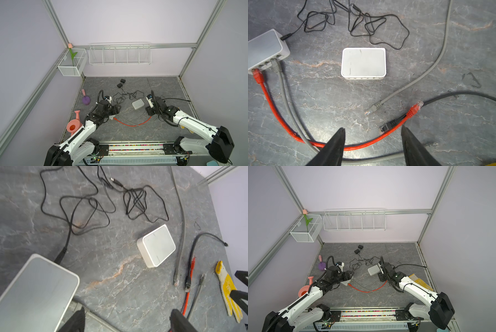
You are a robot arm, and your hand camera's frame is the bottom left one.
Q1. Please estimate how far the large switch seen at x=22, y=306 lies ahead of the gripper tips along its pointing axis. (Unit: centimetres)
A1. 4.2cm.

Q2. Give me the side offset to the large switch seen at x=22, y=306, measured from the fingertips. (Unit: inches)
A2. Left by 4.7in.

